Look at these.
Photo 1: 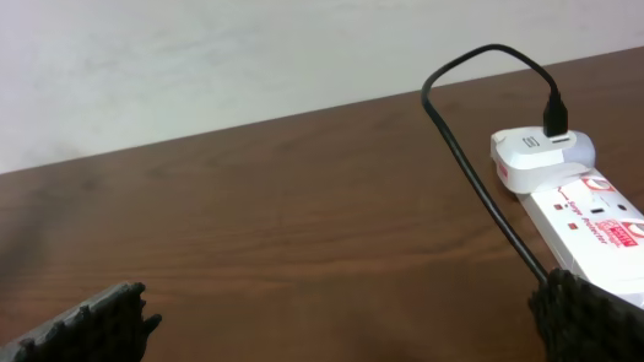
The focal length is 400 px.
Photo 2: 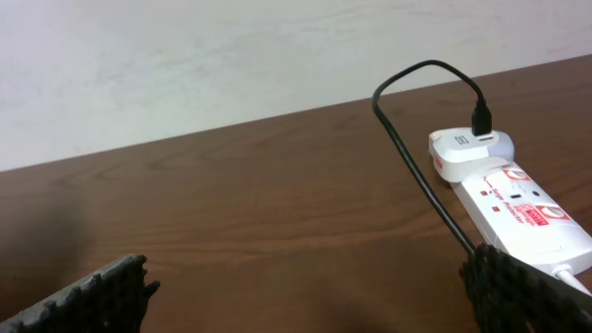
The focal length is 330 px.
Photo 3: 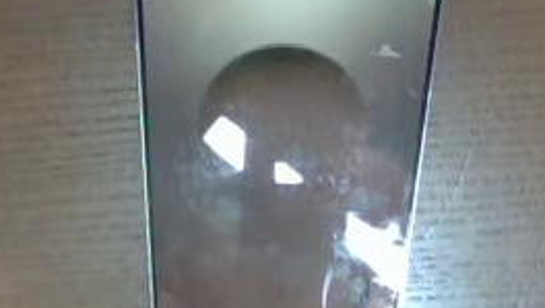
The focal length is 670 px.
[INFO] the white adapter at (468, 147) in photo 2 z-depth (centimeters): 30.9
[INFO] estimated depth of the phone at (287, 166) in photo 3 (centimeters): 18.6
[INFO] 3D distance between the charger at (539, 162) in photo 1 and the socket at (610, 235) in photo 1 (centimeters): 7.0
